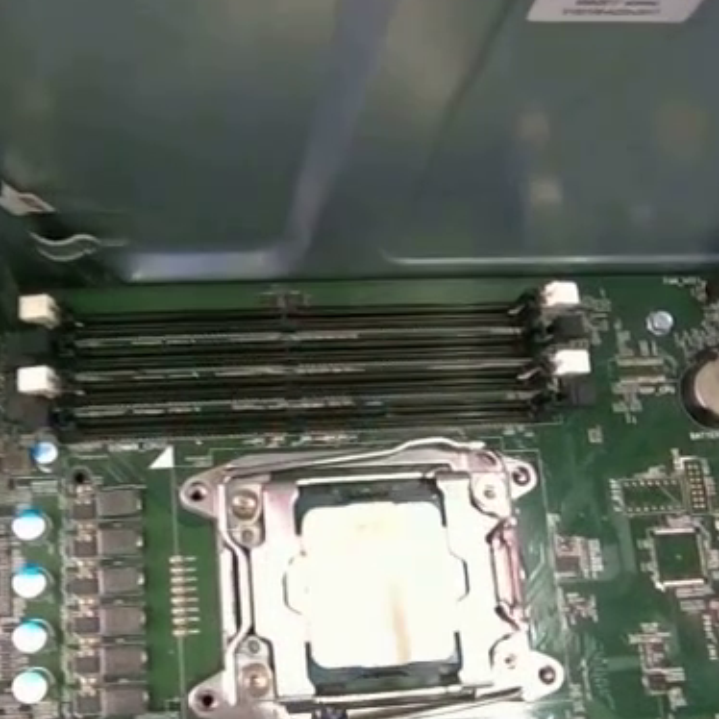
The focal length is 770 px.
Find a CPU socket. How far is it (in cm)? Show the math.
Location: (370, 571)
Edges: (221, 598), (520, 570)
Apparent span = √((520 - 221)² + (598 - 570)²) = 300 px
True span ≈ 8.4 cm
Distance from the camera = focal length × true span / apparent span = 770 × 8.4 / 300 = 21.6 cm
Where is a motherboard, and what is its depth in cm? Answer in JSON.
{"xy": [502, 520], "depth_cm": 21.7}
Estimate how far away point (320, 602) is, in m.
0.205
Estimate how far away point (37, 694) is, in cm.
19.3
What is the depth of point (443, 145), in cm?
17.2
